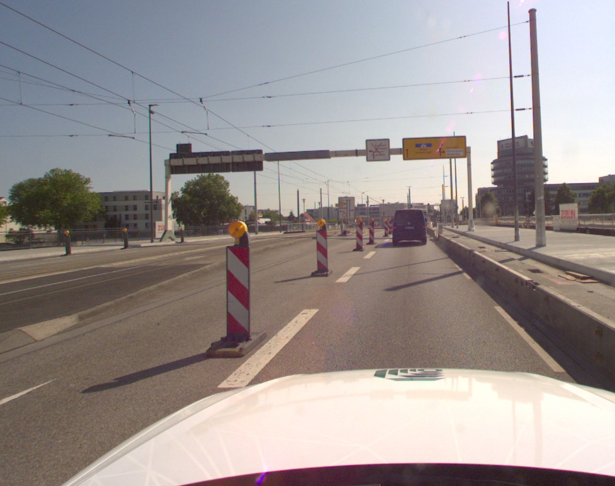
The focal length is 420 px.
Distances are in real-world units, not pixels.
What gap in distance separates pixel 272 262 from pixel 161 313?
7505 mm

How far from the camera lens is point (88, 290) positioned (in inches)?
382

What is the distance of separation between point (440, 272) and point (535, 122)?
29.5 feet

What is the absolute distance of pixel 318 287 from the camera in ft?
30.9

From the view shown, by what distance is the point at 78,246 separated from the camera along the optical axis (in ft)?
128

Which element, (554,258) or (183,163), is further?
(183,163)

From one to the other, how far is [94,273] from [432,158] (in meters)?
29.6

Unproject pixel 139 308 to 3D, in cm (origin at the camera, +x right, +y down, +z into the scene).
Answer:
(-276, 108, 817)

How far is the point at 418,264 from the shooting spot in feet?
41.5

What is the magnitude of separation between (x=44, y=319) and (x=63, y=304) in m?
1.29

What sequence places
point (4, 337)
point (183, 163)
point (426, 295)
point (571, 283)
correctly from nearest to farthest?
point (4, 337)
point (426, 295)
point (571, 283)
point (183, 163)

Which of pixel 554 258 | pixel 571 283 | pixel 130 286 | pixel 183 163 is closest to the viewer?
pixel 571 283

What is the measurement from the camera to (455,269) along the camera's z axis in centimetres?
1116

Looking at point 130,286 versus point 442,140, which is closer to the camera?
point 130,286

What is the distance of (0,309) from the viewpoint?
8163 mm

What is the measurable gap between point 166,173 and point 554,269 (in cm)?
3845

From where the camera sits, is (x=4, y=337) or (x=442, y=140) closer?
(x=4, y=337)

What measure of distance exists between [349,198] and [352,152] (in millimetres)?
4211

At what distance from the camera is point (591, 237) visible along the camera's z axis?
17.9 m

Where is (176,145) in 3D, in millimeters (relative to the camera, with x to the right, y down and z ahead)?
(-11886, -9325, 43268)

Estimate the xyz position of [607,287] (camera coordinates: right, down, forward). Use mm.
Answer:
(6289, 976, 7741)

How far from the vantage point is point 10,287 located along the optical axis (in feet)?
35.8

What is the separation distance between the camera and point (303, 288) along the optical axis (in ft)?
30.9
